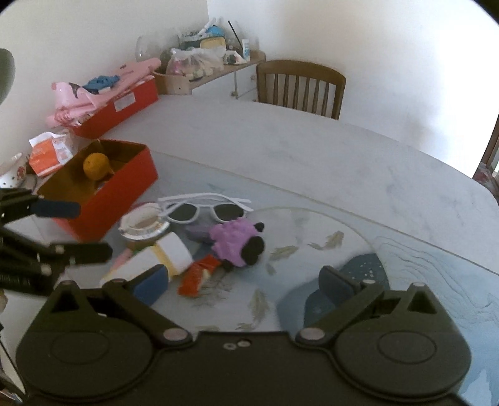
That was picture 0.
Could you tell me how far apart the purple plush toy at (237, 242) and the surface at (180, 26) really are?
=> 115.7cm
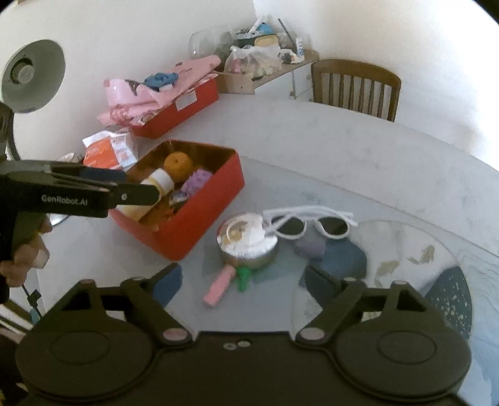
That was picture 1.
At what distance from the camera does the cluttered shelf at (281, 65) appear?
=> 77.6cm
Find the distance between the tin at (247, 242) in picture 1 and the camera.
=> 26.9cm
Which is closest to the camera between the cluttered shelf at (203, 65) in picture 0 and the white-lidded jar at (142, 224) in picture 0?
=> The white-lidded jar
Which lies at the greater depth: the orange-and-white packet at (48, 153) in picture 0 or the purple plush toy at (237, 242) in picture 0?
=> The orange-and-white packet
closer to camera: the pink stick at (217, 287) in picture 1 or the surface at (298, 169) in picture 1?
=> The pink stick at (217, 287) in picture 1
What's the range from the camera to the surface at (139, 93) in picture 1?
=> 45.3cm
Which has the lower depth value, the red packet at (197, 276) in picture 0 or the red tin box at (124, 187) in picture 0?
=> The red packet
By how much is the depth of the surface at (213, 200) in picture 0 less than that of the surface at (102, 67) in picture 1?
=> 18.5cm
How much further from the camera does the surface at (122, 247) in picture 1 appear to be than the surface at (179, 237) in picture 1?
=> 5.1cm
